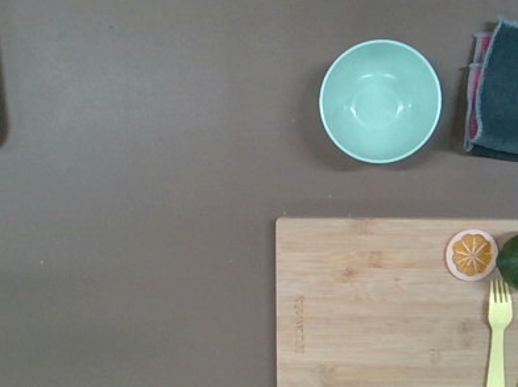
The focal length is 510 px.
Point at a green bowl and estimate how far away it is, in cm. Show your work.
Pixel: (380, 90)
Endpoints: (380, 40), (380, 162)
Apparent span = 162 - 40 = 122 px
Physical span ~ 12.1 cm
Depth = focal length * physical span / apparent span = 510 * 12.1 / 122 = 50.6 cm
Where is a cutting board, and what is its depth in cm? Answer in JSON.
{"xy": [380, 329], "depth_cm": 57.4}
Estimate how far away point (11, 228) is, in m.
0.59
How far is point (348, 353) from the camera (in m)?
0.58
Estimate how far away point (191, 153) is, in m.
0.57
